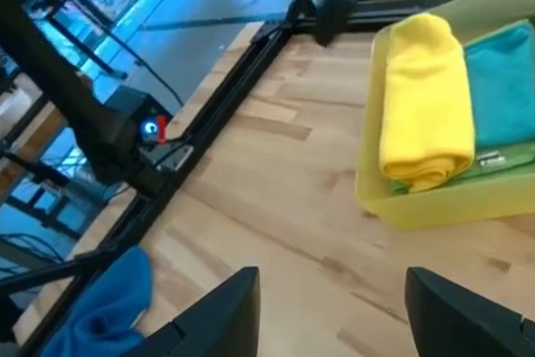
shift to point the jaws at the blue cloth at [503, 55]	Right: 197 mm, then up: 59 mm
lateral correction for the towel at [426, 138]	Right
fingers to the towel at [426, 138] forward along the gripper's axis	292 mm
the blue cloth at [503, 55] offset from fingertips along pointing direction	367 mm
